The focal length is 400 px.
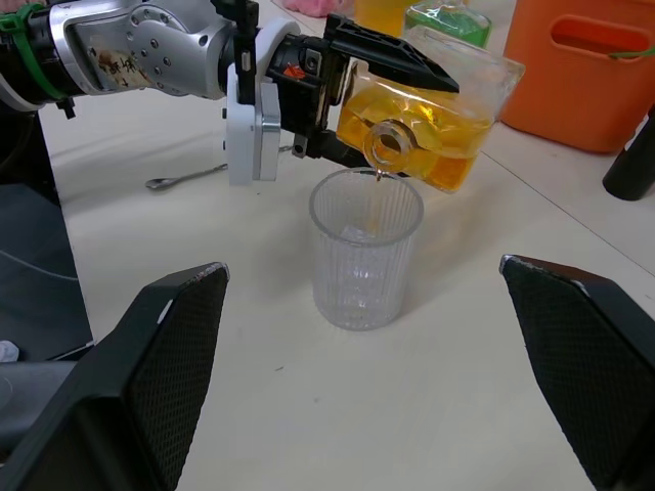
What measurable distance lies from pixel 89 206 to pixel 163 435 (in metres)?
0.356

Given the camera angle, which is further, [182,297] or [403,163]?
[403,163]

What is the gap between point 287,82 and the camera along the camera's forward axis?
0.228 m

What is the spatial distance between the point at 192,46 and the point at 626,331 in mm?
248

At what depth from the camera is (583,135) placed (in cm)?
40.3

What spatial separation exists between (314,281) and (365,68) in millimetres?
138

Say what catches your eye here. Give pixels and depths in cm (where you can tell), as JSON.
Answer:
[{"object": "glass", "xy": [366, 251]}, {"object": "square bottle", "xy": [436, 129], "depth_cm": 22.6}]

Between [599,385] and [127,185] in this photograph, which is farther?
[127,185]

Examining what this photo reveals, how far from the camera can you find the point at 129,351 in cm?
6.1

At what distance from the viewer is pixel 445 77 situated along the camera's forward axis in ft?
0.746

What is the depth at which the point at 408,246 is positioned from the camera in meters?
0.231

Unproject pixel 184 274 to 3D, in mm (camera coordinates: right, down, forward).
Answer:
(-29, 6, 83)

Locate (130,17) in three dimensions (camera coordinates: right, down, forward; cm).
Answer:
(-11.7, -13.5, 23.7)

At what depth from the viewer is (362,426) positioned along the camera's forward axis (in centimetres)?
24.0

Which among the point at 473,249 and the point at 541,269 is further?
the point at 473,249

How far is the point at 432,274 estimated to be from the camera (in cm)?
31.6

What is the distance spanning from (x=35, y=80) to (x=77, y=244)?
130 millimetres

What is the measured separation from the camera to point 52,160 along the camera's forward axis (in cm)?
40.4
